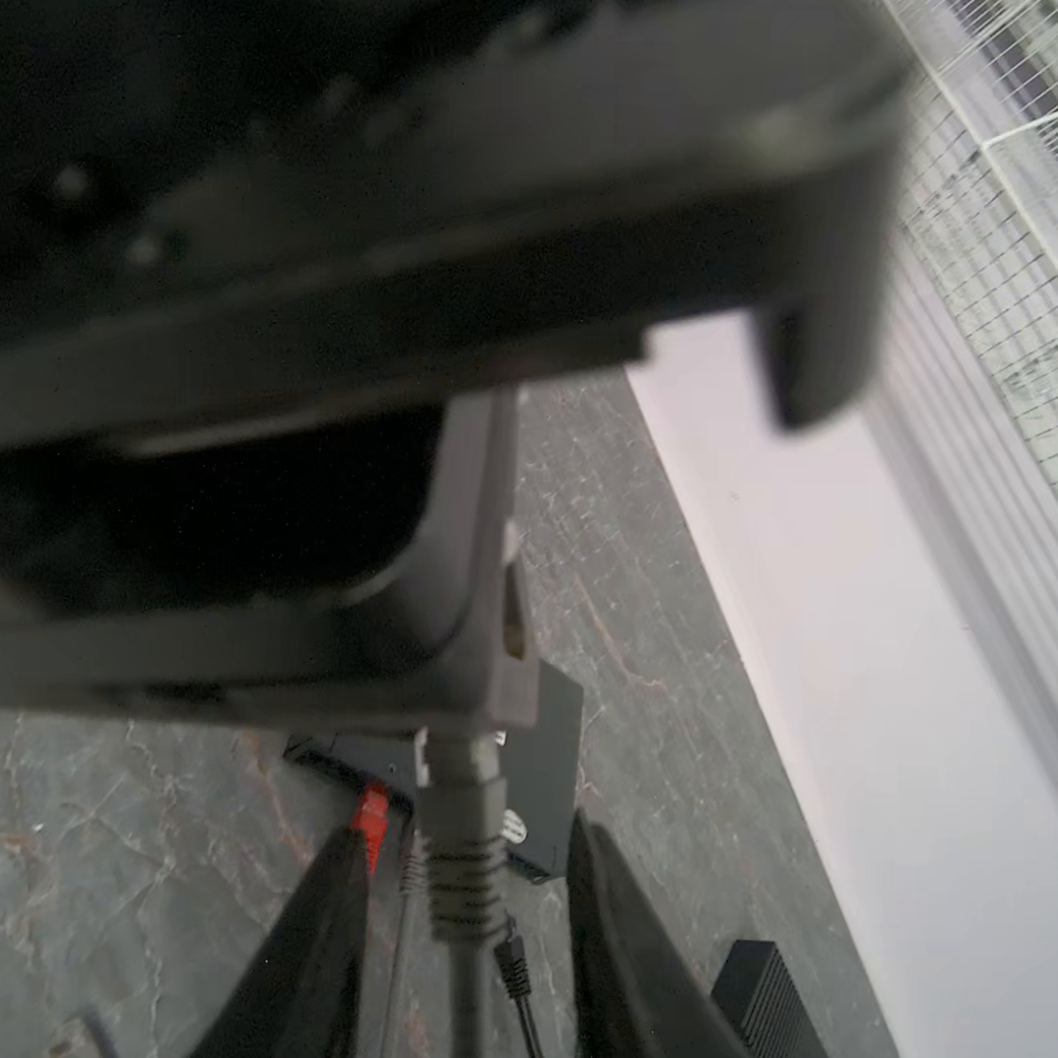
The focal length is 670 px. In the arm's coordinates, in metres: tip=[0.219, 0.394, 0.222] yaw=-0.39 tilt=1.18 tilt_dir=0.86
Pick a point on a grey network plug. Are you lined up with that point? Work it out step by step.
Grey network plug: at (463, 868)
Going straight down, the gripper lands at: (414, 871)
Error right in the picture ~ 0.007 m
Error up in the picture ~ 0.001 m
Picture right, in the arm's axes = (cos(yaw), sin(yaw)) = (cos(-0.39), sin(-0.39)) = (0.925, -0.380)
Picture up, in the arm's axes = (-sin(yaw), cos(yaw)) = (0.380, 0.925)
Move = error right * picture right + error up * picture up = 0.007 * (0.925, -0.380) + 0.001 * (0.380, 0.925) = (0.007, -0.002) m
Target = tip + move = (0.219, 0.394) + (0.007, -0.002) = (0.226, 0.392) m
Length of the move = sqrt(0.007**2 + (-0.002)**2) = 0.007 m
Lined up (within 0.02 m)? 0.007 < 0.02, so yes
